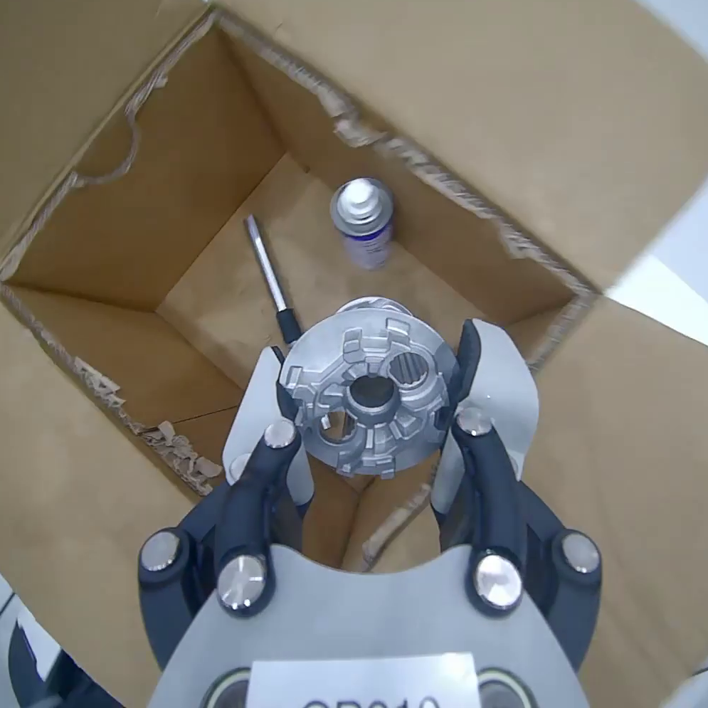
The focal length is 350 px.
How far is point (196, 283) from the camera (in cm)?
35.1
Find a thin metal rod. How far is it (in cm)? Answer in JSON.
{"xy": [262, 255], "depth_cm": 33.4}
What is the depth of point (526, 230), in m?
0.185
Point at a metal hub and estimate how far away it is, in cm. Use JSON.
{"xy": [369, 370], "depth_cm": 10.5}
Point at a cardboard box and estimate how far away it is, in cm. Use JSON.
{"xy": [536, 124], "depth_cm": 17.4}
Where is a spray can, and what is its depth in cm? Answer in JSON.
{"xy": [363, 203], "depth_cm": 23.8}
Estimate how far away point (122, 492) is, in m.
0.183
